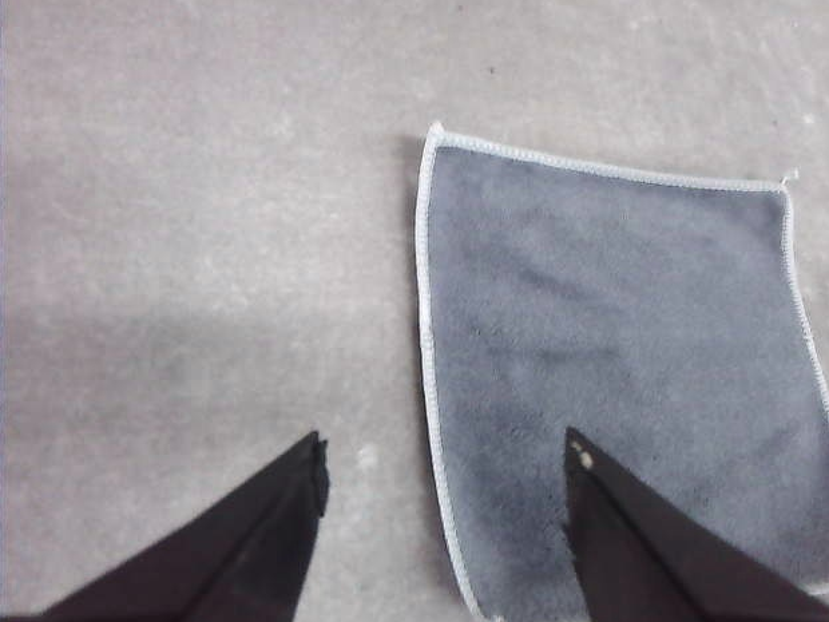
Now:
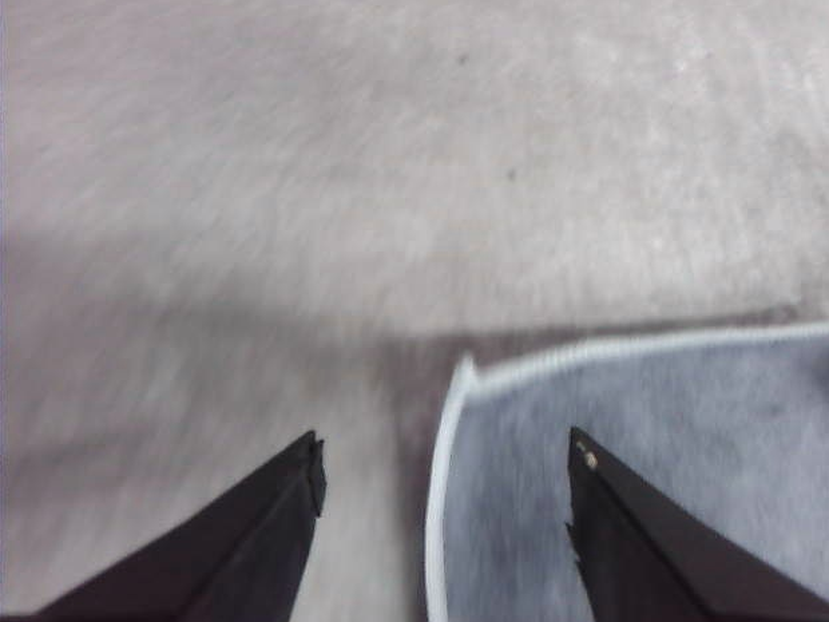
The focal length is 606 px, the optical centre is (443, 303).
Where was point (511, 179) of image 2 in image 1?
[487, 60]
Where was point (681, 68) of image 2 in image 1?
[631, 15]
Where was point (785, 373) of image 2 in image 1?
[718, 215]
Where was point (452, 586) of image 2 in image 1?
[429, 254]
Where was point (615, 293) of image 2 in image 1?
[563, 134]
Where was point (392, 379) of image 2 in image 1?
[399, 144]
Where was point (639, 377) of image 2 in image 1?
[579, 185]
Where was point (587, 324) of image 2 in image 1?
[538, 147]
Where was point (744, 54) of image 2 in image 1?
[693, 12]
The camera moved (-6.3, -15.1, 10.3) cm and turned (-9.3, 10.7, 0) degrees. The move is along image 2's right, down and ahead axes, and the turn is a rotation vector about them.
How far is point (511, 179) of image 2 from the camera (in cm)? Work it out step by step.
Same point in image 1: (487, 60)
Lens distortion: small
Without the rotation = (487, 60) rotated by (9.3, -10.7, 0) degrees = (372, -65)
Disparity in y = -65 - 179 = -244 px
Pixels from centre = -65 - 303 = -368 px
Depth = (focal length * move down - pixels from centre * move ahead) / disparity = (606 * (-15.1) - (-368) * 10.3) / (-244) = (-9150.6 - (-3790.4)) / (-244) = -5360.2 / (-244) = 22.0 cm
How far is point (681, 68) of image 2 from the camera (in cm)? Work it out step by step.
Same point in image 1: (631, 15)
Lens distortion: small
Without the rotation = (631, 15) rotated by (9.3, -10.7, 0) degrees = (524, -101)
Disparity in y = -101 - 68 = -169 px
Pixels from centre = -101 - 303 = -404 px
Depth = (focal length * move down - pixels from centre * move ahead) / disparity = (606 * (-15.1) - (-404) * 10.3) / (-169) = (-9150.6 - (-4161.2)) / (-169) = -4989.4 / (-169) = 29.5 cm
